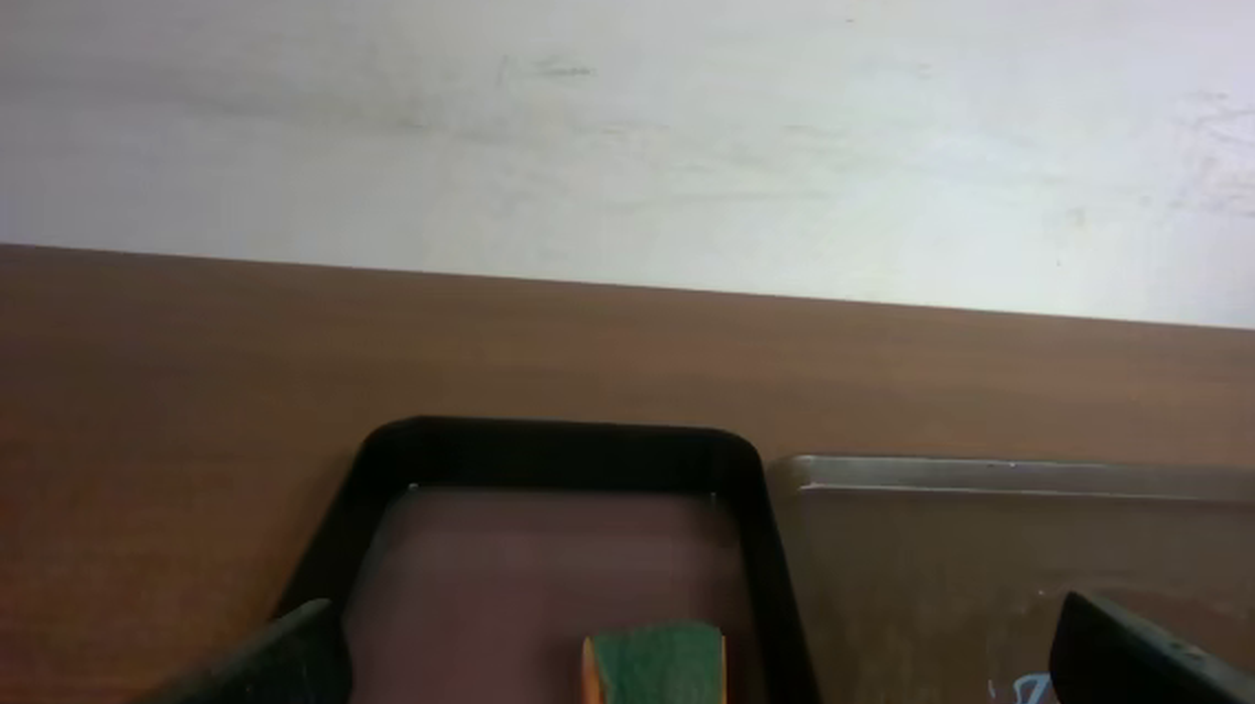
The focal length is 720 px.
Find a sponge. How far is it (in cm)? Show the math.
Location: (652, 667)
Opposite edges: (584, 699), (725, 699)
Span in pixels = 725 - 584 = 141 px
Actual span ≈ 4.9 cm
Depth = focal length × actual span / span in pixels = 720 × 4.9 / 141 = 25.0 cm
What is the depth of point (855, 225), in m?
0.618
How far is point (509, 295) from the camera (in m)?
0.580
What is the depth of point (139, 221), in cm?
56.0
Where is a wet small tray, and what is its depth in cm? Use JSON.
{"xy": [941, 548], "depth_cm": 37.0}
